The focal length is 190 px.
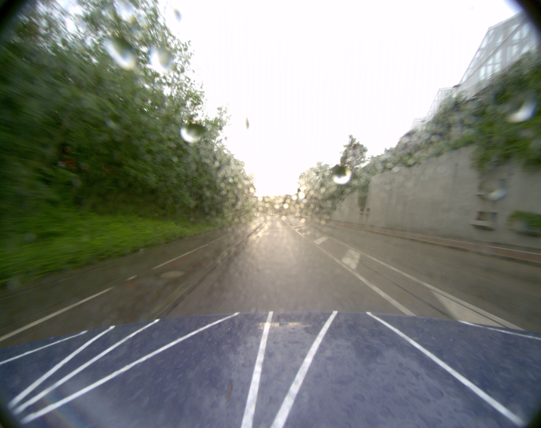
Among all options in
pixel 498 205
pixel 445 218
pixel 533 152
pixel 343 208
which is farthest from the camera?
pixel 343 208

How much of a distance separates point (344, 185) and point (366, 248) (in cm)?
1743

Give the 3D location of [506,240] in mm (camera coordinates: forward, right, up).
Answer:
(7687, 9501, -995)

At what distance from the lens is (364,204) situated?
21.6m

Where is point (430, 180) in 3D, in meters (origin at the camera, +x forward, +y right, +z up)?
(12.31, 10.28, 2.32)

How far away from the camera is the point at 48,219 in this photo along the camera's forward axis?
19.2ft

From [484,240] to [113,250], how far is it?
14.2 m

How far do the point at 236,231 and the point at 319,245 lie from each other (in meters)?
7.62

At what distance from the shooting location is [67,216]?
7.35m

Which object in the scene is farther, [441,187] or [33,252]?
[441,187]

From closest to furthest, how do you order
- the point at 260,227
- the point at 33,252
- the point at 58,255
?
the point at 58,255, the point at 33,252, the point at 260,227

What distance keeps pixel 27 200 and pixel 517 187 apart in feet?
49.7

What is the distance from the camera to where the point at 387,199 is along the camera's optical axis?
17.3 meters

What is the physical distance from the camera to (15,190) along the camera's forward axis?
3582 millimetres

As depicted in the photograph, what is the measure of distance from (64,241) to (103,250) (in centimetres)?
106

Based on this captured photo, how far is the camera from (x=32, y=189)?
150 inches

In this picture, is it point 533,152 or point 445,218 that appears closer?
point 533,152

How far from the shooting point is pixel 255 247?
368 inches

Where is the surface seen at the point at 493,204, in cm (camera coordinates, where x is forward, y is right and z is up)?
(813, 949, 50)

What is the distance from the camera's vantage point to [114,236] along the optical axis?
625 cm

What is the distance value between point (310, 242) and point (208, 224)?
366 inches

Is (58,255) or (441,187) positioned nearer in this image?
(58,255)

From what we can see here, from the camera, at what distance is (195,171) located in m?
19.3
